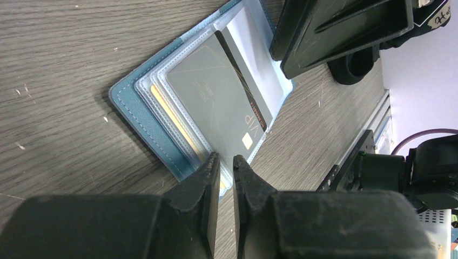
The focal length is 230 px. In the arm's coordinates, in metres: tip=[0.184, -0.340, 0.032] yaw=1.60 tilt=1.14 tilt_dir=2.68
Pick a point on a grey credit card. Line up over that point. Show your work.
Grey credit card: at (210, 80)
Where the gripper would land: (204, 157)
Error right in the picture ≈ -0.010 m, after correcting for the viewing angle (in raw pixels, the point is right of the landing spot)
Error up in the picture ≈ 0.049 m
Picture right, in the arm's axes = (cos(yaw), sin(yaw)) = (cos(1.60), sin(1.60)) = (-0.029, 1.000)
Picture up, in the arm's axes = (-sin(yaw), cos(yaw)) = (-1.000, -0.029)
Move = error right * picture right + error up * picture up = -0.010 * (-0.029, 1.000) + 0.049 * (-1.000, -0.029) = (-0.049, -0.011) m
Target = tip + move = (0.184, -0.340) + (-0.049, -0.011) = (0.135, -0.351) m
Length of the move = sqrt((-0.049)^2 + (-0.011)^2) = 0.050 m
Already lined up (within 0.02 m)? 0.050 >= 0.02, so no
